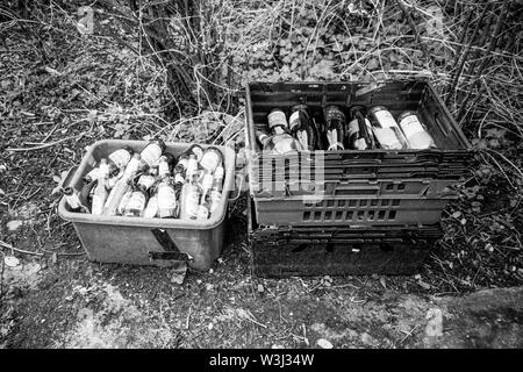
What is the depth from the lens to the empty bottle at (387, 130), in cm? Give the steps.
Edges: (374, 106), (396, 149)
Actual size across the line of sight ≈ 29.2 cm
Size in pixels = sqrt((396 - 374)^2 + (149 - 106)^2) = 48 px
Focal length ≈ 390 px
Distance = focal length * actual size / size in pixels = 390 * 29.2 / 48 = 237.2 cm
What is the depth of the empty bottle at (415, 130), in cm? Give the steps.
Edges: (407, 111), (423, 149)
Actual size across the line of sight ≈ 24.6 cm
Size in pixels = sqrt((423 - 407)^2 + (149 - 111)^2) = 41 px
Distance = focal length * actual size / size in pixels = 390 * 24.6 / 41 = 234.0 cm
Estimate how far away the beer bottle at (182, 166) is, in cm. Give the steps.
Edges: (185, 152), (180, 174)
Actual size across the line of sight ≈ 14.8 cm
Size in pixels = sqrt((185 - 180)^2 + (174 - 152)^2) = 23 px
Distance = focal length * actual size / size in pixels = 390 * 14.8 / 23 = 251.0 cm
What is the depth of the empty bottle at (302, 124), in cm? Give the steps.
Edges: (296, 105), (309, 150)
Actual size across the line of sight ≈ 28.9 cm
Size in pixels = sqrt((309 - 296)^2 + (150 - 105)^2) = 47 px
Distance = focal length * actual size / size in pixels = 390 * 28.9 / 47 = 239.8 cm
